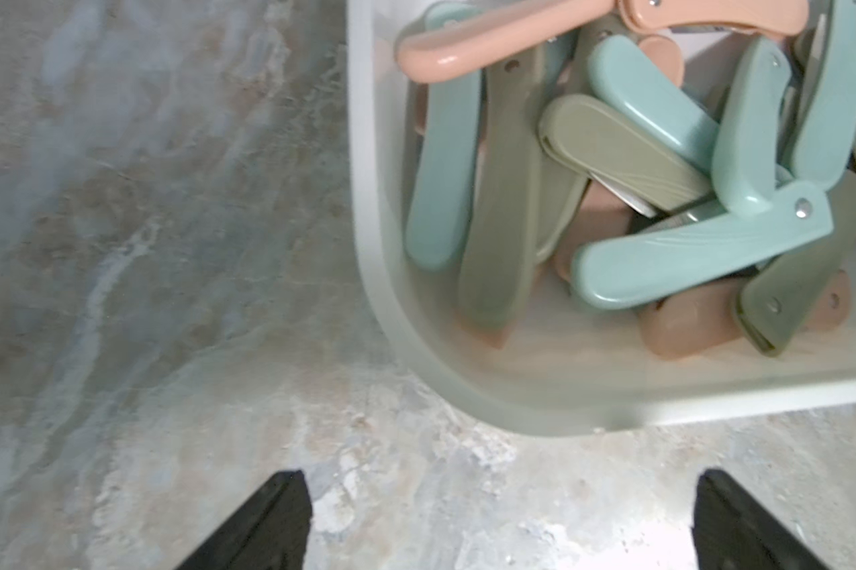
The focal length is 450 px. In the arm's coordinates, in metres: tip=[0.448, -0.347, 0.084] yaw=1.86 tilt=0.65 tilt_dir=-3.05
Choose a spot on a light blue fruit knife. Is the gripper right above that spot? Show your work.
Light blue fruit knife: at (448, 156)
Spot straight below the gripper: (466, 416)
Offset right in the image: about -0.009 m
Offset up in the image: about 0.086 m
Image right, in the arm's axes = (cos(yaw), sin(yaw)) = (cos(1.86), sin(1.86)) = (-0.285, 0.958)
Image up, in the arm's axes = (-sin(yaw), cos(yaw)) = (-0.958, -0.285)
Move = offset right * image right + offset up * image up = -0.009 * (-0.285, 0.958) + 0.086 * (-0.958, -0.285) = (-0.080, -0.033) m
New position = tip + move = (0.448, -0.347) + (-0.080, -0.033) = (0.368, -0.380) m
Length of the move = sqrt((-0.080)^2 + (-0.033)^2) = 0.087 m
Lined up (within 0.02 m)? 0.087 >= 0.02, so no
